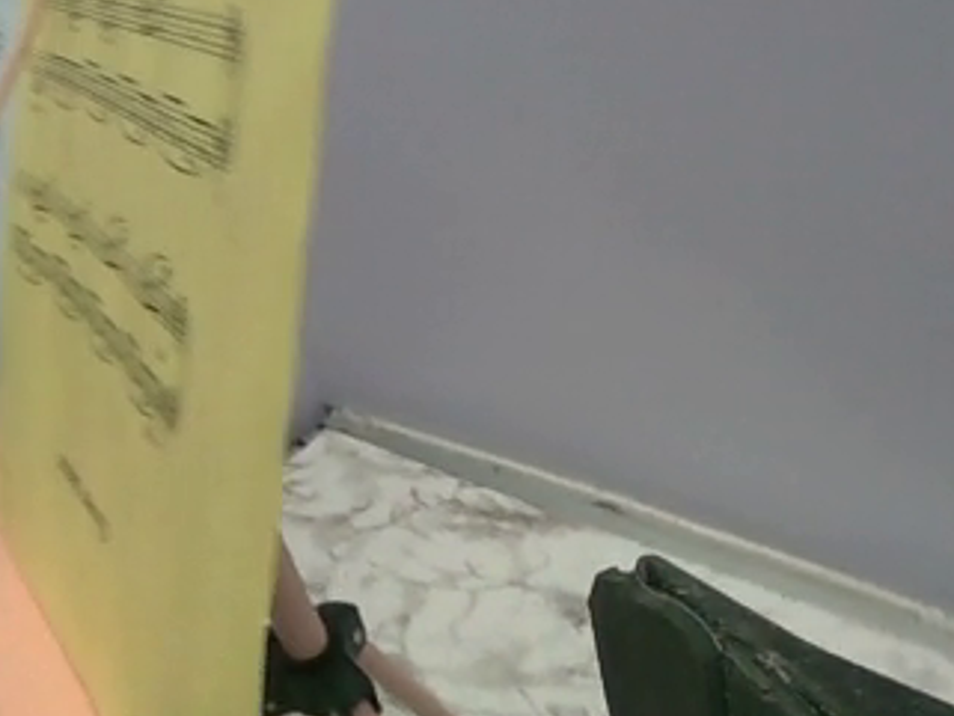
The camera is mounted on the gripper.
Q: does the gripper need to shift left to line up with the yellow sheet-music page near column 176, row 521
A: Yes.
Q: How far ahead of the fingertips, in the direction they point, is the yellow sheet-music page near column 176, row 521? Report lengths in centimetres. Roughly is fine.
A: 4 centimetres.
